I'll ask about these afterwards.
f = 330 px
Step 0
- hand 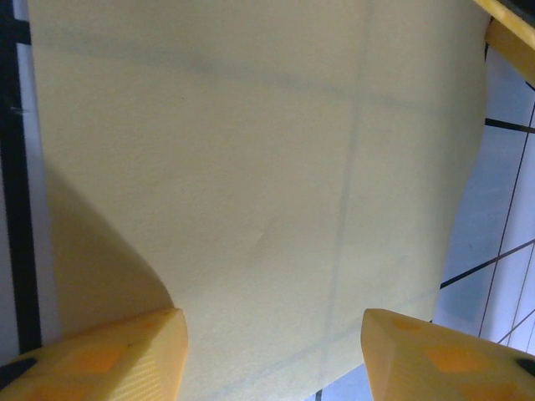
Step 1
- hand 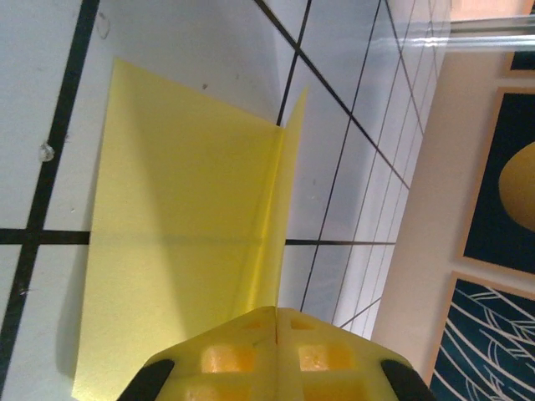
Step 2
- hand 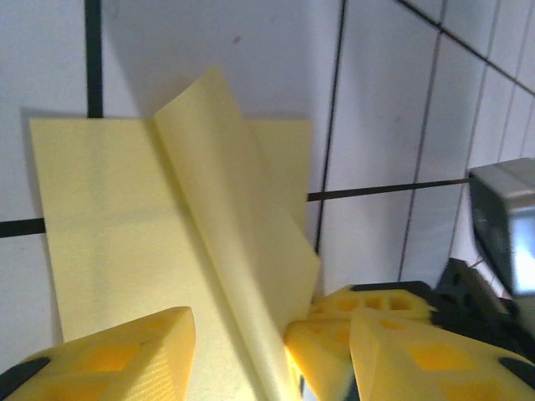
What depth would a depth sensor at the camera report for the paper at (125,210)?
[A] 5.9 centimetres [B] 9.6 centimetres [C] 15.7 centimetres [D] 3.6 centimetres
B
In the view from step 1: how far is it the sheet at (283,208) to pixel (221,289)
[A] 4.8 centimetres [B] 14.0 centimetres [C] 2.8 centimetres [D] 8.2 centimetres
A
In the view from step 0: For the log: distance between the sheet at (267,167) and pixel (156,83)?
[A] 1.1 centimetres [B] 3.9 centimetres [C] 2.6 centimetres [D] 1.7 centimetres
B
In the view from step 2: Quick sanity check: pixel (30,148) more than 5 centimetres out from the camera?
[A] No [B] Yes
B
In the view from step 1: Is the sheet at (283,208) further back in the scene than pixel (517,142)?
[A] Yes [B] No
B
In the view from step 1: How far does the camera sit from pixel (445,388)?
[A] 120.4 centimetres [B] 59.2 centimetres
B
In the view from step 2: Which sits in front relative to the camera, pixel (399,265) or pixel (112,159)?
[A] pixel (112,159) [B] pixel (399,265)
A
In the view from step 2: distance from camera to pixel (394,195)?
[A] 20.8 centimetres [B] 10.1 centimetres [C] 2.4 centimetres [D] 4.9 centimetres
A
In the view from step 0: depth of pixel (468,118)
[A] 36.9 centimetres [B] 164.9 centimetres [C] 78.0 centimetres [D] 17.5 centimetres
D
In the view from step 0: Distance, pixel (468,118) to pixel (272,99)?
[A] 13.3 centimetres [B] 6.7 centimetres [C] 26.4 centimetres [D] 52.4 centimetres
A
